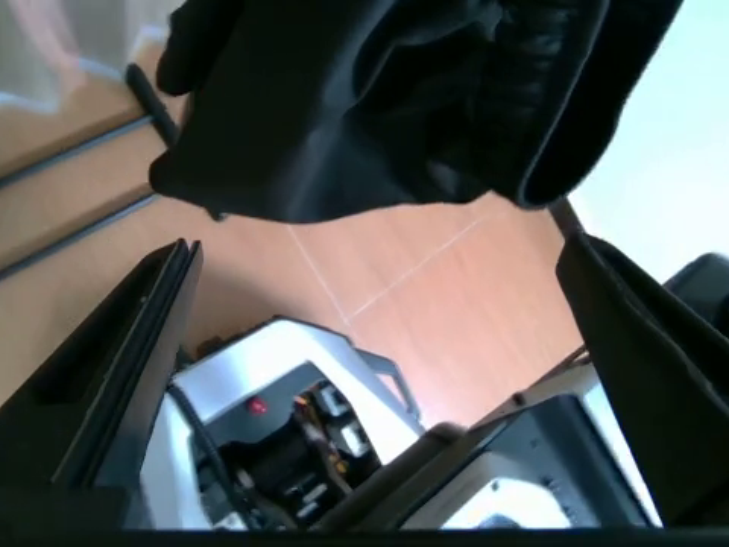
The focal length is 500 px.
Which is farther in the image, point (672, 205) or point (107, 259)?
point (672, 205)

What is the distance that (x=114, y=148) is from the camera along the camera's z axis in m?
1.100

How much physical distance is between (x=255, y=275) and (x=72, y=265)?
401mm

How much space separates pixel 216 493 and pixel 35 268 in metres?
0.594

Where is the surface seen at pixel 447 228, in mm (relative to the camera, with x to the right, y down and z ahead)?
(243, -134, 1486)

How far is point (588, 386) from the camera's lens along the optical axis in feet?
1.333

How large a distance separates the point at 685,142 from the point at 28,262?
1.553 m

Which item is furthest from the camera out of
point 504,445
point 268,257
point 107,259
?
point 268,257

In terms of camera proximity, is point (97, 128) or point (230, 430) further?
point (97, 128)

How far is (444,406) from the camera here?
140.2 cm

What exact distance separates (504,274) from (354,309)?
0.527 metres

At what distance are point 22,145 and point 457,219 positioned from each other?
112.6 centimetres

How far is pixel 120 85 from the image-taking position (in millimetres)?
1125

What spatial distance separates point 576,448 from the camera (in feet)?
1.363

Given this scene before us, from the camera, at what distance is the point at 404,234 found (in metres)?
1.418

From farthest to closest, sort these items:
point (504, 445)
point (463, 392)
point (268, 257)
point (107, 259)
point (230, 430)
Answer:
point (463, 392) > point (268, 257) > point (107, 259) > point (230, 430) > point (504, 445)

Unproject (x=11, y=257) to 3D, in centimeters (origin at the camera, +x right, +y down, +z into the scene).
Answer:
(-72.5, -3.3, 98.3)

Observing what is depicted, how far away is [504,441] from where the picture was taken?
409mm

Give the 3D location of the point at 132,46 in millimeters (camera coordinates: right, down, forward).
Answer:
(-503, -494, 1052)

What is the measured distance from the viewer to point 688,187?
4.345 feet

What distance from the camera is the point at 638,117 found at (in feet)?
4.338

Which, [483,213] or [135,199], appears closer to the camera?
[135,199]

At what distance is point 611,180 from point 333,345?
0.999 metres
